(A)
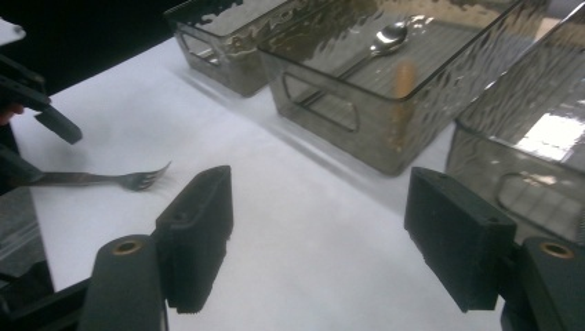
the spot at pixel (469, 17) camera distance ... 36.2 cm
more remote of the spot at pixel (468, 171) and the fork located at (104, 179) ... The fork located at (104, 179)
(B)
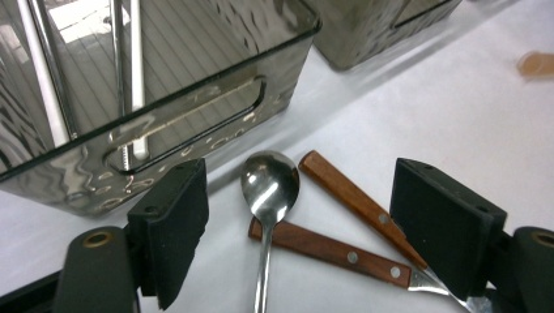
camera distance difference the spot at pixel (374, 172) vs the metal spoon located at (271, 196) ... 2.9 cm
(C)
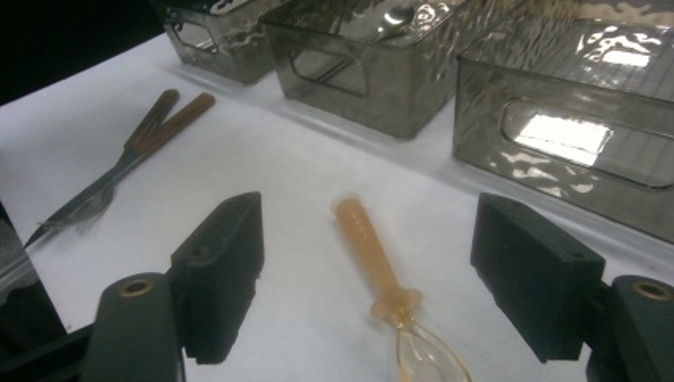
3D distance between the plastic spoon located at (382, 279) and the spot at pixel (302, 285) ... 4.7 cm
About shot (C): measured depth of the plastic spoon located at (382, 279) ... 18.6 cm
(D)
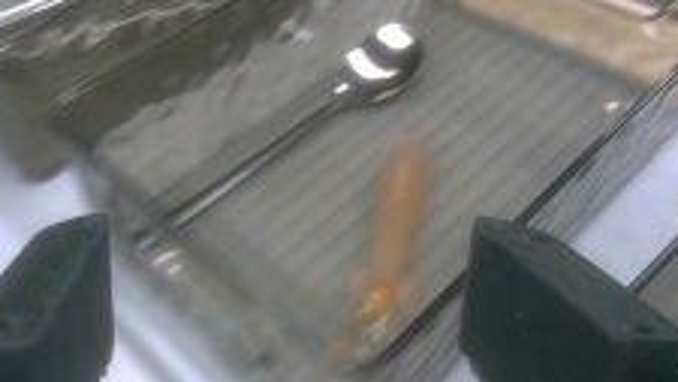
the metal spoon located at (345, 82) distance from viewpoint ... 35.3 cm
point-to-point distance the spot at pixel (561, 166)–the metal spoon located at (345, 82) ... 11.3 cm
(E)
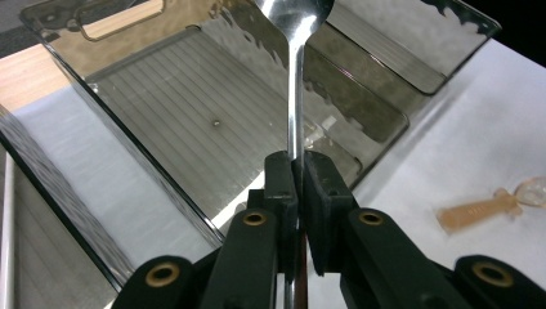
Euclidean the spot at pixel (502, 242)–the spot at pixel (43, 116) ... 42.7 cm
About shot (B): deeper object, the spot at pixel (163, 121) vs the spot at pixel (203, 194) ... The spot at pixel (163, 121)
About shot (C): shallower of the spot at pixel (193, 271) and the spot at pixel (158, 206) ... The spot at pixel (193, 271)
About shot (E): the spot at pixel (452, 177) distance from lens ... 27.5 cm
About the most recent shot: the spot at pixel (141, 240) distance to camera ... 21.0 cm
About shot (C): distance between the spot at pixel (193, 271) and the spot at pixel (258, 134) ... 26.2 cm
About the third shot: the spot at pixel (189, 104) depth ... 35.0 cm
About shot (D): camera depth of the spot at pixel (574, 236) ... 28.8 cm
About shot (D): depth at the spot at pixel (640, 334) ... 7.4 cm
